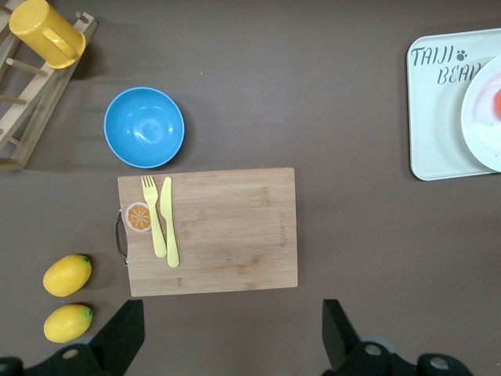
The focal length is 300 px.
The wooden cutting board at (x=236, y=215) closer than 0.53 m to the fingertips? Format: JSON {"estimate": true}
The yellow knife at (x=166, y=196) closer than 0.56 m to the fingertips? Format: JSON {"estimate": true}
